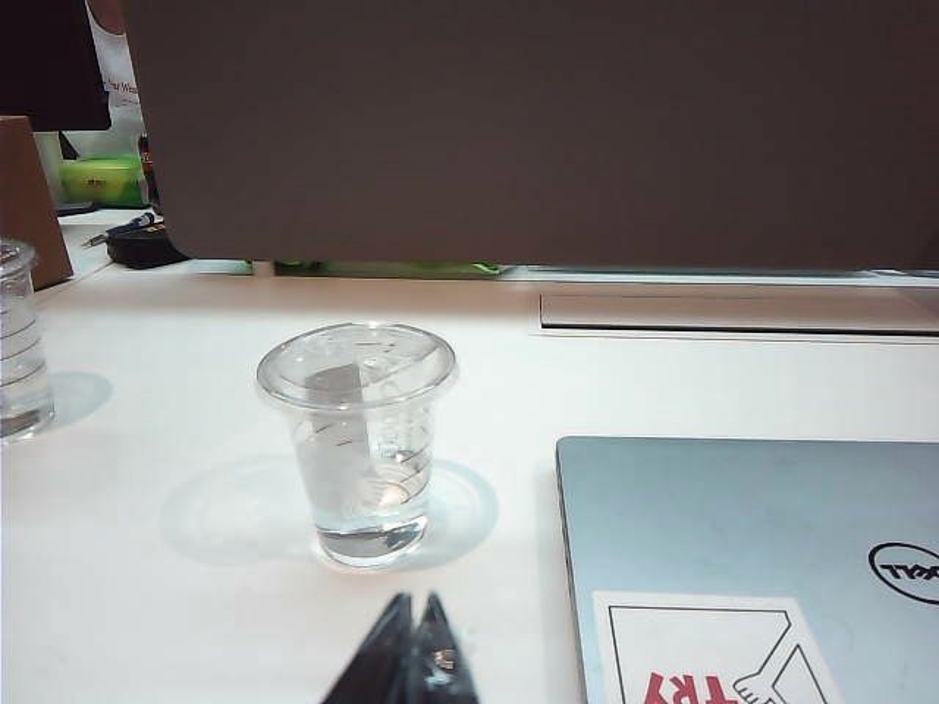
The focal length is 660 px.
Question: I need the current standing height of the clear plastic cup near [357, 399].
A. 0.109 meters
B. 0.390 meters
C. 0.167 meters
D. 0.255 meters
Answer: A

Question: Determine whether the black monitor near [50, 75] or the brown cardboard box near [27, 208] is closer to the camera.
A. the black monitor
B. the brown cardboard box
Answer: B

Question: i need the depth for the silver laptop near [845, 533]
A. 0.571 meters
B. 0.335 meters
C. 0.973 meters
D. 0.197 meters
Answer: B

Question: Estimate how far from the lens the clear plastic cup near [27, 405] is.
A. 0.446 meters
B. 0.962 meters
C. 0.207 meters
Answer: A

